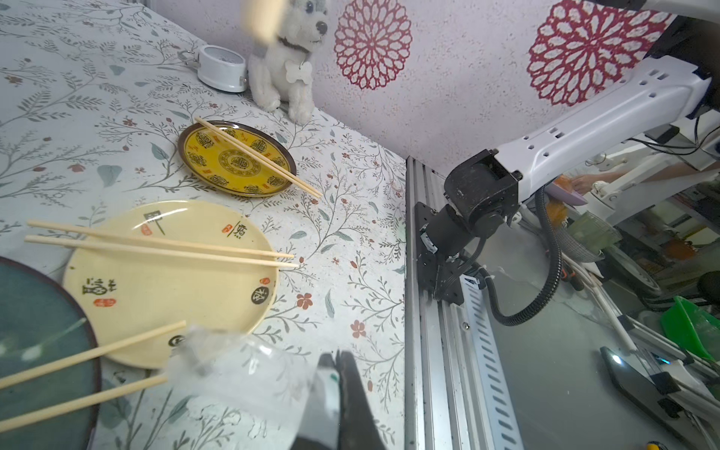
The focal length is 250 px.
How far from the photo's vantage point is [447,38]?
0.519 m

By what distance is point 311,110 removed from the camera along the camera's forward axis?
0.507m

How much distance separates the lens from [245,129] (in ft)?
1.281

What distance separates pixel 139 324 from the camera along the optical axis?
0.593 ft

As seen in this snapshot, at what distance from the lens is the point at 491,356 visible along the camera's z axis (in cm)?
31.7

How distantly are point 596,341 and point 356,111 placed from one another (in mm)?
652

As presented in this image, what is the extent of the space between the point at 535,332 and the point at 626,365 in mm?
195

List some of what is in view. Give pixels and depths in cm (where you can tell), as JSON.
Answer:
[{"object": "cream plate", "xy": [155, 296], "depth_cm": 19.7}, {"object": "clear packaging", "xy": [234, 366]}]

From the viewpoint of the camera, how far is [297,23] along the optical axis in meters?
0.403

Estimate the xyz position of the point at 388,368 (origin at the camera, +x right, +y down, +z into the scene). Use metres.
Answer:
(0.045, 0.135, 0.248)

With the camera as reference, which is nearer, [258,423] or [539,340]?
[258,423]

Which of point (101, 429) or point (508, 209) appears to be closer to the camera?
point (101, 429)

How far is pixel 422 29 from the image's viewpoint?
1.706 feet

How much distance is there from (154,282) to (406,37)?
1.969ft

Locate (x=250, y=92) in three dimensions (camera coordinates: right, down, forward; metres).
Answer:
(-0.186, -0.247, 0.512)

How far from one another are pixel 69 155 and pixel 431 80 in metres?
0.616

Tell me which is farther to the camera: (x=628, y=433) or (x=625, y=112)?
(x=628, y=433)

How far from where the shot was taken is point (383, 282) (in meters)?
0.319
